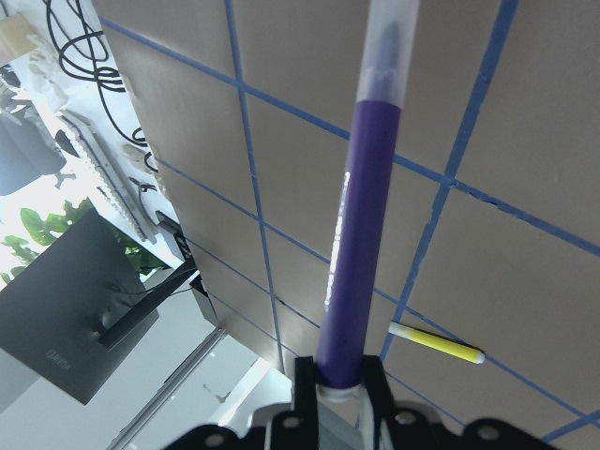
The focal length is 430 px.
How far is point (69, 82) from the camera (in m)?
0.95
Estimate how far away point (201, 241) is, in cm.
89.1
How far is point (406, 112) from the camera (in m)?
0.36
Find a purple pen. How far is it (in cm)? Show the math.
Location: (392, 18)
Endpoints: (341, 194), (386, 201)
Span in pixels = √((386 - 341)² + (201 - 194)²) = 46 px
Real span ≈ 1.5 cm
Depth = focal length × real span / span in pixels = 430 × 1.5 / 46 = 14.0 cm
